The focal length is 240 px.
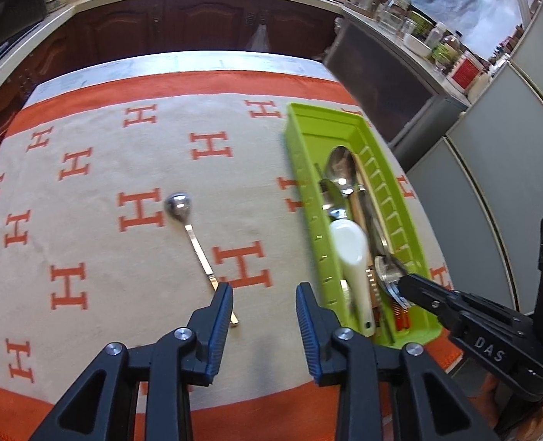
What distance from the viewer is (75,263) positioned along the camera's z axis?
16.6cm

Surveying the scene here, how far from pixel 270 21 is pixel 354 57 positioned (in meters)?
0.371

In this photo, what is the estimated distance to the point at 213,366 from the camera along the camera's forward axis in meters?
0.069

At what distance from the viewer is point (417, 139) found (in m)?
0.622

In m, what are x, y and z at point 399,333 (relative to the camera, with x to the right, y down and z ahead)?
(0.142, 0.123, 0.213)

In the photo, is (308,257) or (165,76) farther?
(165,76)

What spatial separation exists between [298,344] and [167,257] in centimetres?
14.1

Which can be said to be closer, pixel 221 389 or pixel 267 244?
pixel 221 389

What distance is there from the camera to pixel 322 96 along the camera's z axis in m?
0.381

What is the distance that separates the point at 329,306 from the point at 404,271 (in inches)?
3.99

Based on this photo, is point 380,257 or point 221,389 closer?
point 221,389

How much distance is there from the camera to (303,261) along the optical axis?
9.05 inches

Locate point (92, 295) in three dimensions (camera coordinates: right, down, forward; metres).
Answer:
(-0.160, 0.067, 0.161)

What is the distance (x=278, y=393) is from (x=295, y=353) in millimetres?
41

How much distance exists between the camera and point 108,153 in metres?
0.227

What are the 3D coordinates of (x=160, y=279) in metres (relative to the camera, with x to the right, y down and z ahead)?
(-0.097, 0.051, 0.187)

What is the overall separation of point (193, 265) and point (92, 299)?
10.3 centimetres

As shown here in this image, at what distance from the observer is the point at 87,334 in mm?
144

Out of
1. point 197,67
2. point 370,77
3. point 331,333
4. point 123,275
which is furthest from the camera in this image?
point 370,77

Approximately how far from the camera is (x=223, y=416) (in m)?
0.145

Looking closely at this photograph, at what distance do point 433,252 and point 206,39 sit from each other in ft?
3.323

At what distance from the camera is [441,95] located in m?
0.471

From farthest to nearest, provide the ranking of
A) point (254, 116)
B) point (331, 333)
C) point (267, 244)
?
point (254, 116) > point (267, 244) > point (331, 333)
